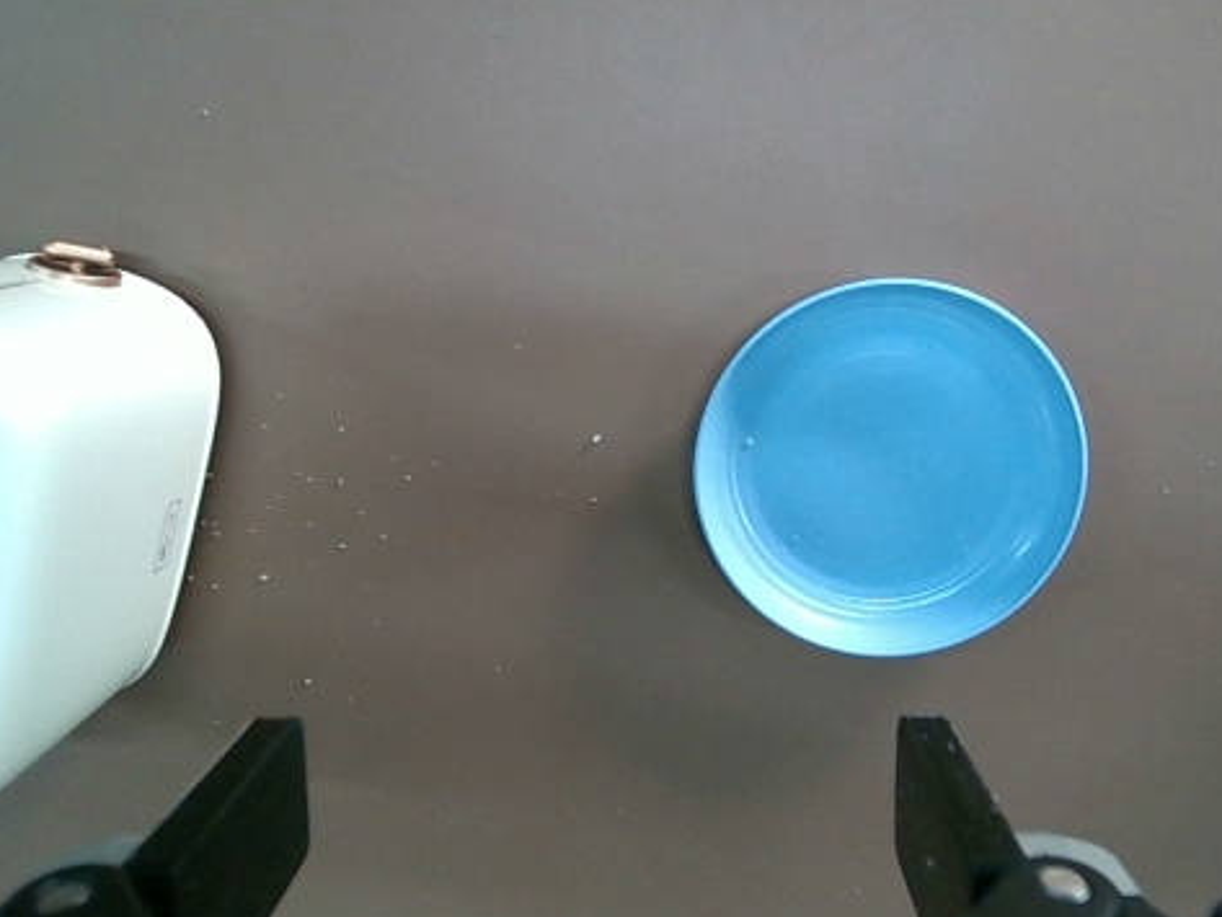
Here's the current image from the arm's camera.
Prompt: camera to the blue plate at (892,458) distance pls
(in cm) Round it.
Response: 53 centimeters

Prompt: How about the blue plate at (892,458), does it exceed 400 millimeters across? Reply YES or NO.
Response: NO

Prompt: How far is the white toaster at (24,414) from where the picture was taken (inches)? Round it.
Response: 15 inches

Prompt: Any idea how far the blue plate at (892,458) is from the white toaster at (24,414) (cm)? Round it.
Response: 39 centimeters

